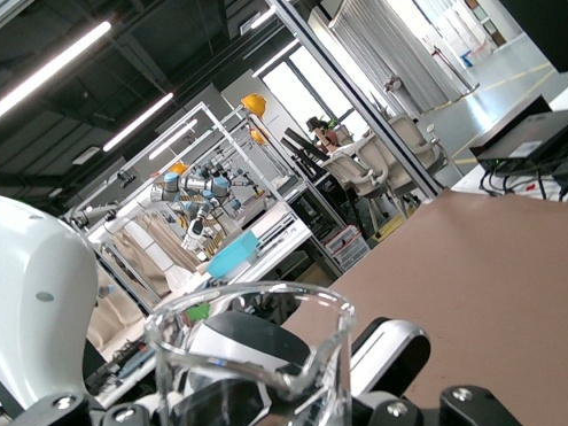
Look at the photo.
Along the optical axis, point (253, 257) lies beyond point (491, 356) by 213.4 centimeters.
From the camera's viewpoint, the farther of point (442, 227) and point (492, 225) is point (442, 227).
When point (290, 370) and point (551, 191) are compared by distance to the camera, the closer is point (290, 370).
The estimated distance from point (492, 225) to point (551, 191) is 12.6 centimeters.
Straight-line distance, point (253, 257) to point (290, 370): 262.7 centimeters.
